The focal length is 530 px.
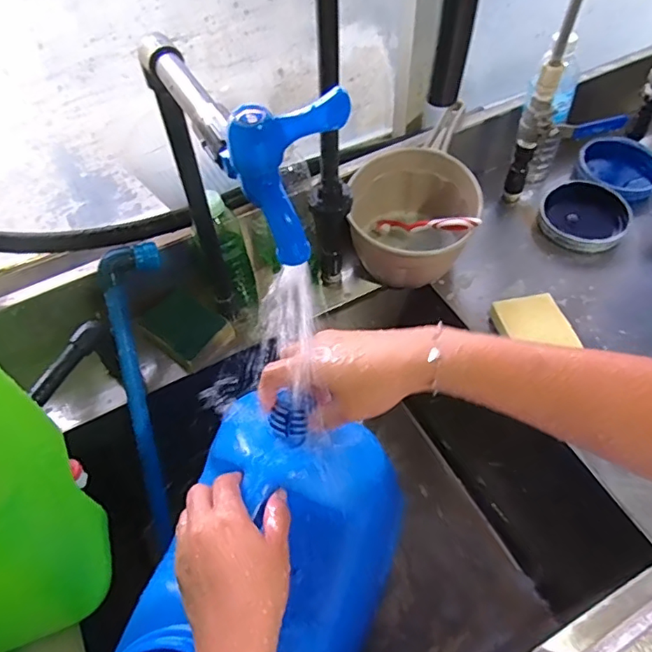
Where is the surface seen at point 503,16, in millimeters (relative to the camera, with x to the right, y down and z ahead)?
(262, -457, 780)

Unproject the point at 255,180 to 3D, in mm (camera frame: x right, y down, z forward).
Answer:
(-39, -81, 292)

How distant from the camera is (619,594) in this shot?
0.49m

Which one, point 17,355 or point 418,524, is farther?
point 418,524

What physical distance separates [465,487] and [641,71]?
70.2 cm

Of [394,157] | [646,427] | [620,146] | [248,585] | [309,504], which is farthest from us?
[620,146]

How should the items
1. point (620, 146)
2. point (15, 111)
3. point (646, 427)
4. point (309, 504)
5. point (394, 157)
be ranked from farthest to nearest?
point (620, 146) > point (394, 157) > point (15, 111) > point (309, 504) > point (646, 427)

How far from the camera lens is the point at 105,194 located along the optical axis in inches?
28.06

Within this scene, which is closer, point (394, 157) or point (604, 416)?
point (604, 416)

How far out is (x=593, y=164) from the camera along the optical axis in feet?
2.73

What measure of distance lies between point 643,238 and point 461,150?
29.3 centimetres

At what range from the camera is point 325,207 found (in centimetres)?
60.1

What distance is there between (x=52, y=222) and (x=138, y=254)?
18.6 cm

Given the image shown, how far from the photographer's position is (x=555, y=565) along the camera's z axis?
2.587ft

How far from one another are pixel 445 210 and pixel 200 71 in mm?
363

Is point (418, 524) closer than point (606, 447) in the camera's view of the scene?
No

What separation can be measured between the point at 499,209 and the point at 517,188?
4.6 cm

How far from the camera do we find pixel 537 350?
34.5cm

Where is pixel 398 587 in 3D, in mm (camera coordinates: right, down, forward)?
(112, 406, 818)

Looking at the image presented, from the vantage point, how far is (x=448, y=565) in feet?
2.71

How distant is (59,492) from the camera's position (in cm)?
43.1

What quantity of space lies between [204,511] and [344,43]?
2.083 feet

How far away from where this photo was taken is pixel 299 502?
0.41 meters
